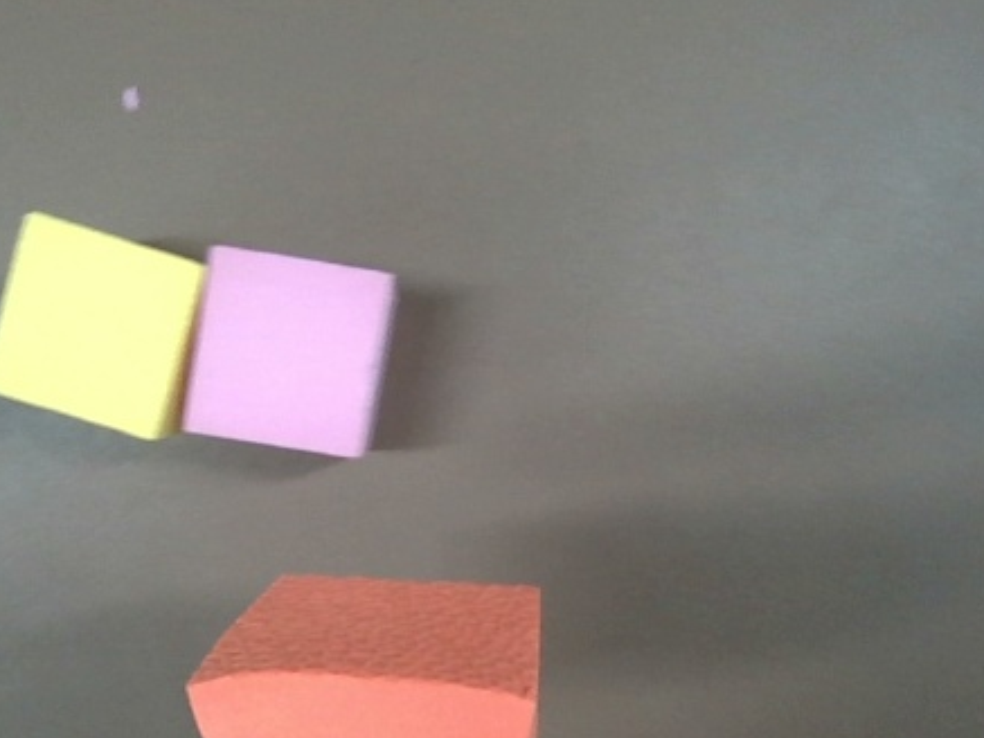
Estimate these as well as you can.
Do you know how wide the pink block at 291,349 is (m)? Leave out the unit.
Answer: 0.063
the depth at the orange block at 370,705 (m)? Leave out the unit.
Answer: 0.138
